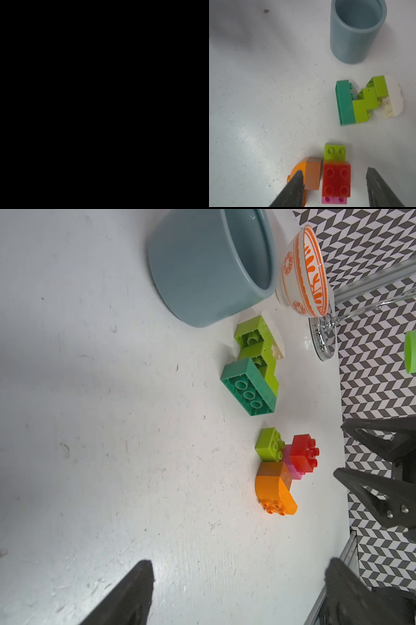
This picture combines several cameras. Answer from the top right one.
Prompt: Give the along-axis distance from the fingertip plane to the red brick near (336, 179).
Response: Around 2.0 cm forward.

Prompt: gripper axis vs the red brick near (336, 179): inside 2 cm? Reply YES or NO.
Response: NO

